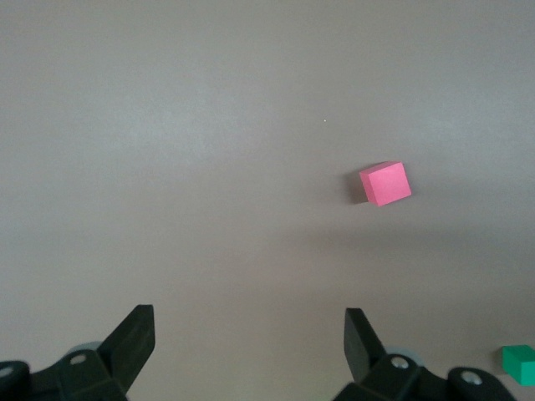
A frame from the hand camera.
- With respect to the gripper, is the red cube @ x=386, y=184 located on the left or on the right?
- Right
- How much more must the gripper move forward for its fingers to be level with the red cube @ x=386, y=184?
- 38.9 centimeters
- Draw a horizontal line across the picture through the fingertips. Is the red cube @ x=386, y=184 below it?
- No
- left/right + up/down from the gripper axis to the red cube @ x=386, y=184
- 20.6 centimeters right / 6.2 centimeters up
